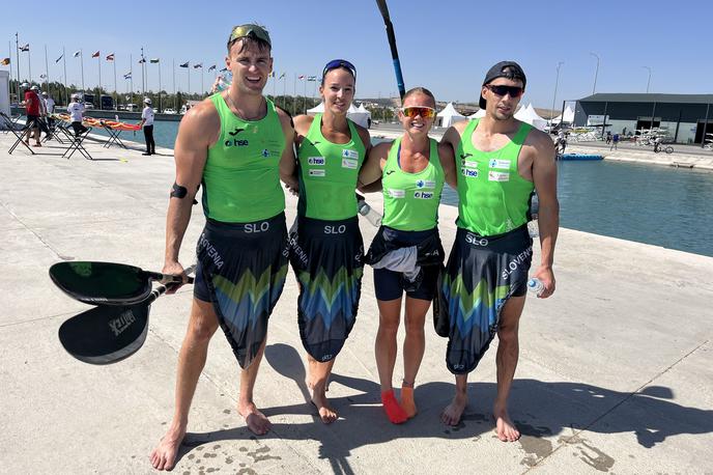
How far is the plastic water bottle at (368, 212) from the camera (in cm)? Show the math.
Edge pixels: (358, 204), (380, 224)
True size ~ 18.1 cm
Size in the image = sqrt((380 - 358)**2 + (224 - 204)**2) = 30 px
Focal length ~ 530 px
Depth = focal length * true size / size in the image = 530 * 18.1 / 30 = 319.8 cm
